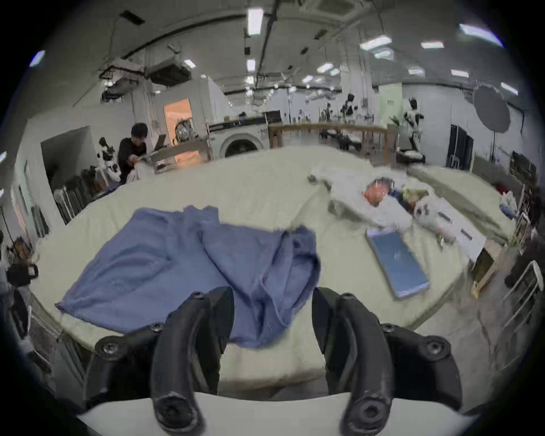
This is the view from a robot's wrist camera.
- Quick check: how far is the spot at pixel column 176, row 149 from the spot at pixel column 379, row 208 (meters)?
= 1.89
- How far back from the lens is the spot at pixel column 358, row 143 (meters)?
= 3.60
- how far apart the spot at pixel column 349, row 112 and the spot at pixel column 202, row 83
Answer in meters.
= 5.36
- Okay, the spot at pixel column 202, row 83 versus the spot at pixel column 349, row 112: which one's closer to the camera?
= spot at pixel column 349, row 112
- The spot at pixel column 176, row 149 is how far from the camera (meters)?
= 1.47
